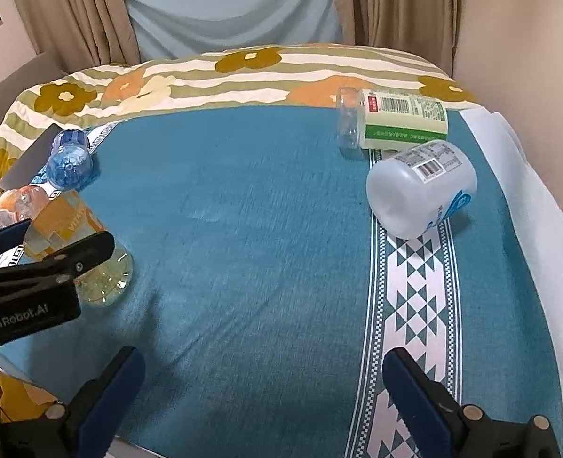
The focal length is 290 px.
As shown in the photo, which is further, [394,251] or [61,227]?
[394,251]

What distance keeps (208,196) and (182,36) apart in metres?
1.49

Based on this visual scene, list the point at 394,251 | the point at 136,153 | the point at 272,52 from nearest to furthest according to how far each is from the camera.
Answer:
the point at 394,251 → the point at 136,153 → the point at 272,52

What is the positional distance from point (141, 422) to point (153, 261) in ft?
0.41

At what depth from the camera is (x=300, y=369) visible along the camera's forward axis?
15.6 cm

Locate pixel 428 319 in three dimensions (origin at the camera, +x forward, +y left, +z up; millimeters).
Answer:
(166, -98, -56)

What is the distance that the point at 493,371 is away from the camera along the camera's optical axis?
13.5 centimetres

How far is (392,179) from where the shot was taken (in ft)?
0.59

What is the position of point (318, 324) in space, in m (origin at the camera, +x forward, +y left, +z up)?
(0.173, -0.024, -0.059)

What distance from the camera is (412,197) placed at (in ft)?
0.56

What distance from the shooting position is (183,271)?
20.9 centimetres

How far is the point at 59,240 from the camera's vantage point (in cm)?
14.8

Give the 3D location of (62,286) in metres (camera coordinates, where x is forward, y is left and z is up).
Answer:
(0.097, 0.094, -0.022)

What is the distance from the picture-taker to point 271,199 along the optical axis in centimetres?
24.5

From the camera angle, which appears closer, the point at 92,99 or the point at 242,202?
the point at 242,202

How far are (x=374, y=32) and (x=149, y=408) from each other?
1.49 metres

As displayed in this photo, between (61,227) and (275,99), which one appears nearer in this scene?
(61,227)

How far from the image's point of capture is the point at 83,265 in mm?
127

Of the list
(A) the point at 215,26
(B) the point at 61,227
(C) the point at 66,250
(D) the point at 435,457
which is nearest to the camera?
(D) the point at 435,457

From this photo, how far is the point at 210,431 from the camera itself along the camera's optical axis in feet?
0.44

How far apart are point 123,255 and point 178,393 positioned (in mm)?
118

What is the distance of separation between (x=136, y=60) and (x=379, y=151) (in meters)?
1.62

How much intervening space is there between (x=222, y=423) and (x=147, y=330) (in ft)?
0.28
